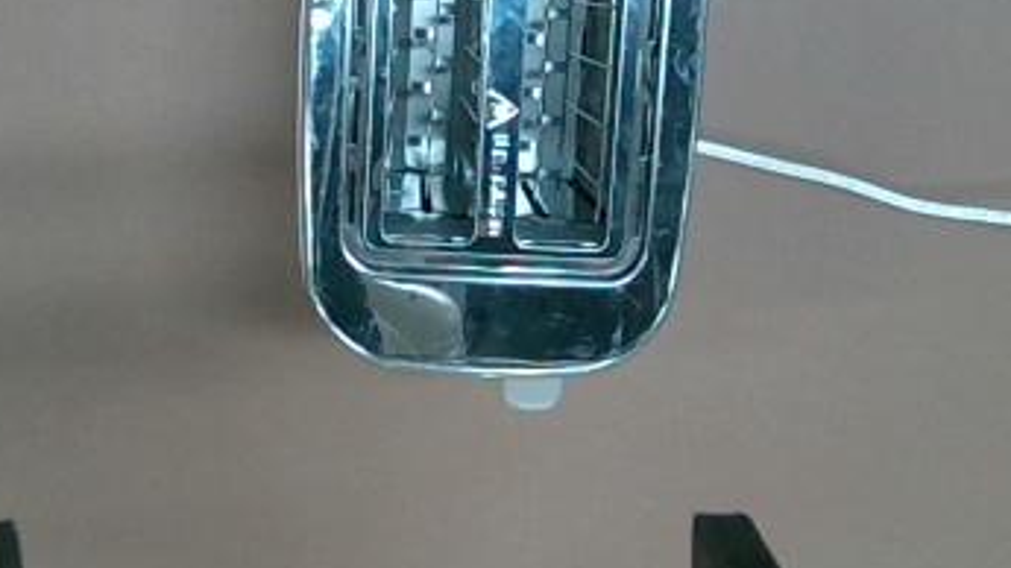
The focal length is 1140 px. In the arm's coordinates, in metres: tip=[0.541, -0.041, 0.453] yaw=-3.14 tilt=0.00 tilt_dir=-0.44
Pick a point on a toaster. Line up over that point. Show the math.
Toaster: pixel (505, 106)
Spot straight below the gripper: (400, 185)
Offset right in the image ≈ 0.042 m
Offset up in the image ≈ 0.034 m
Image right, in the arm's axes = (cos(yaw), sin(yaw)) = (cos(-3.14), sin(-3.14)) = (-1.000, -0.002)
Image up, in the arm's axes = (-sin(yaw), cos(yaw)) = (0.002, -1.000)
Move = offset right × image right + offset up × image up = 0.042 × (-1.000, -0.002) + 0.034 × (0.002, -1.000) = (-0.042, -0.034) m
New position = tip + move = (0.541, -0.041) + (-0.042, -0.034) = (0.499, -0.075) m
Length of the move = √((-0.042)² + (-0.034)²) = 0.054 m
Already lined up (within 0.02 m)? 0.054 ≥ 0.02, so no
